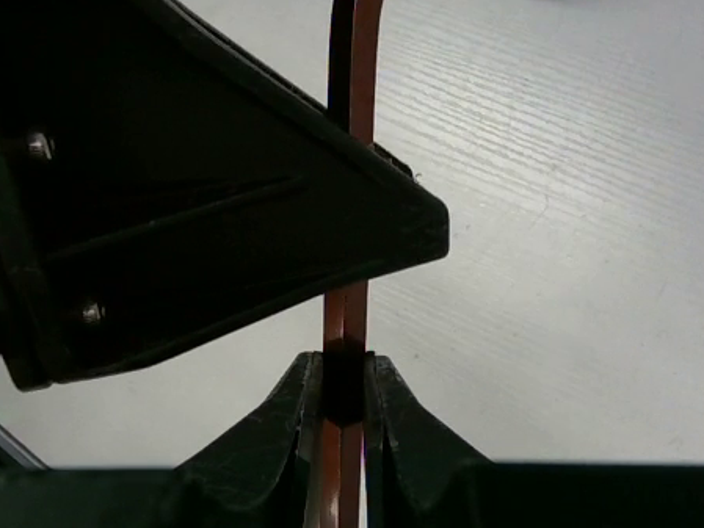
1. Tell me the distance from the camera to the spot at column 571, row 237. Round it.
31 cm
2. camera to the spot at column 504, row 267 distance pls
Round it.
32 cm
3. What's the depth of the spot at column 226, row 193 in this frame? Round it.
11 cm
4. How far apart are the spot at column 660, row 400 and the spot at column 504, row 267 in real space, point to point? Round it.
10 cm
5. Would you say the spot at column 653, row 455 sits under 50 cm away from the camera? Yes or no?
Yes
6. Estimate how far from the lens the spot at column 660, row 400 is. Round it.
28 cm
